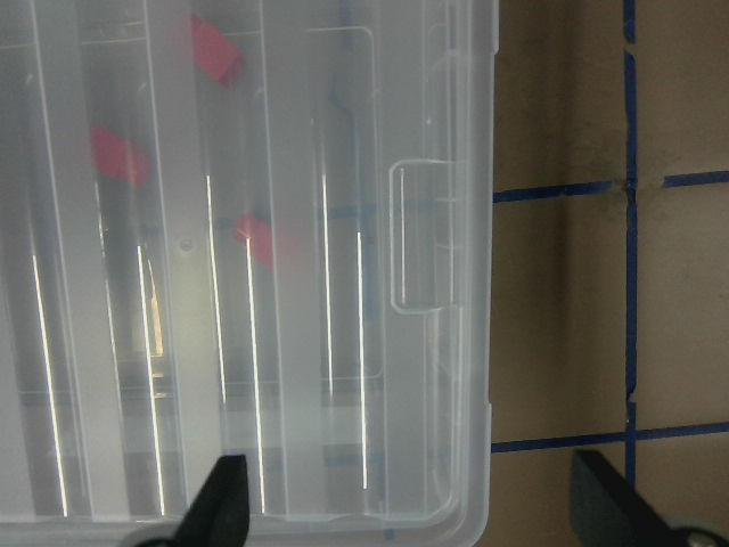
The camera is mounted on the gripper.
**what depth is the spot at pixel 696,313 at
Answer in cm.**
49 centimetres.

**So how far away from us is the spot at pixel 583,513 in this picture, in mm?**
137 millimetres.

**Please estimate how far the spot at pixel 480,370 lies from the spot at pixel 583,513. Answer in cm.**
17 centimetres.

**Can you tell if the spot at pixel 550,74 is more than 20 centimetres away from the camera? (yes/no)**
Yes.

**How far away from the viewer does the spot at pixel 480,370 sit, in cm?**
31 centimetres.

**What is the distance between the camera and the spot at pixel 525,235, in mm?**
475 millimetres.

